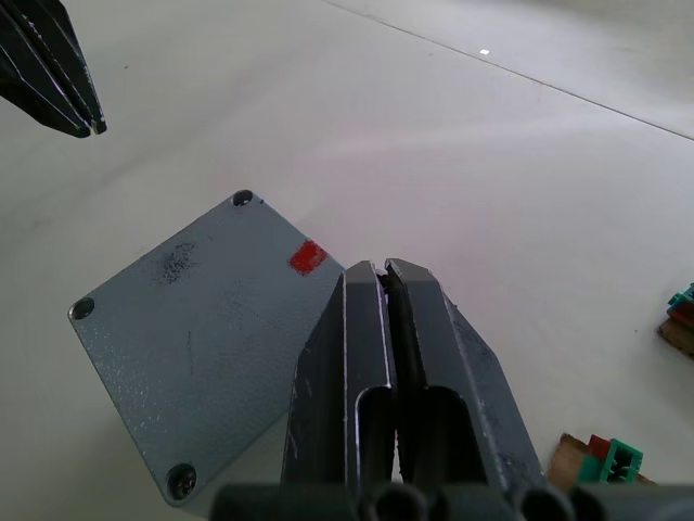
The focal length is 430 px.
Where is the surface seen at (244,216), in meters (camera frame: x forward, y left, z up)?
(0.141, 0.034, 0.013)

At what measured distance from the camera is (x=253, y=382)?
0.350 ft

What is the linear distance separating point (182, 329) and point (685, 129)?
0.24m

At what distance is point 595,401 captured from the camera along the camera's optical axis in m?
0.13

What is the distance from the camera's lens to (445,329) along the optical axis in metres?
0.07

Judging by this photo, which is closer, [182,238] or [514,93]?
[182,238]

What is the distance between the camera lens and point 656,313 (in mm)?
148

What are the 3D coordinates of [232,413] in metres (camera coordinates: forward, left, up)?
(0.102, 0.028, -0.038)

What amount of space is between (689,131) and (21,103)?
0.27 meters

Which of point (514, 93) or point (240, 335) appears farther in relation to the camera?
point (514, 93)

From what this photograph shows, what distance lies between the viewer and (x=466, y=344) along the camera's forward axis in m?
0.07

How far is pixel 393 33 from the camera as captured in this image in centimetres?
31.0

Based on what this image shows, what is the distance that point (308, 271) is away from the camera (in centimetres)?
12.6

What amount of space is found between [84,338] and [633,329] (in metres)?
0.18

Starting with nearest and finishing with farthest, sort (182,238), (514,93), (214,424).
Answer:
(214,424)
(182,238)
(514,93)

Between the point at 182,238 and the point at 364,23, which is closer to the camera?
the point at 182,238

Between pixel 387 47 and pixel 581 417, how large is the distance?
0.27 metres

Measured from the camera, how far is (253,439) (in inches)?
3.85

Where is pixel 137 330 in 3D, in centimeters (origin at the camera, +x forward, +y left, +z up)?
(11.9, 5.9, -2.1)

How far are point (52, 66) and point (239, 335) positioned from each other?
9.6 cm

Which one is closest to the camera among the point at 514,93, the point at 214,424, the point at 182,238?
the point at 214,424

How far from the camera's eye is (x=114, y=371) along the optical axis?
0.11 metres

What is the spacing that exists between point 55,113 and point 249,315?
81 mm
